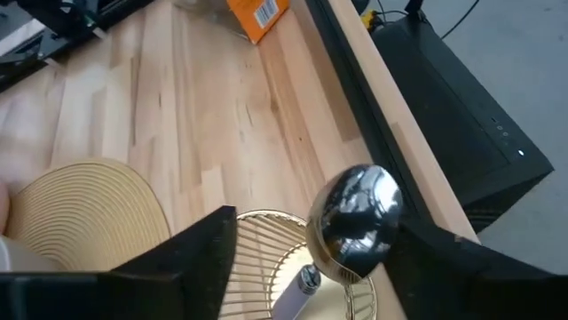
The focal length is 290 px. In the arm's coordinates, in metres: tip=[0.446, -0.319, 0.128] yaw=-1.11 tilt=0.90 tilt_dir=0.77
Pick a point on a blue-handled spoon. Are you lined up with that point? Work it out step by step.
Blue-handled spoon: at (355, 217)
Where the gripper would land, going straight down: (355, 260)
Error right in the image ≈ 0.019 m
Error up in the image ≈ -0.009 m (measured parallel to the ground, though from here the point appears above the landing spot)
Image right, in the arm's axes = (cos(yaw), sin(yaw)) = (cos(-1.11), sin(-1.11)) = (0.445, -0.896)
Image up, in the arm's axes = (-sin(yaw), cos(yaw)) = (0.896, 0.445)
Move = error right × image right + error up × image up = 0.019 × (0.445, -0.896) + (-0.009) × (0.896, 0.445) = (0.000, -0.021) m
Target = tip + move = (0.446, -0.319) + (0.000, -0.021) = (0.446, -0.340) m
Distance to move = √(0.000² + (-0.021)²) = 0.021 m
Lined up (within 0.02 m)? 0.021 ≥ 0.02, so no
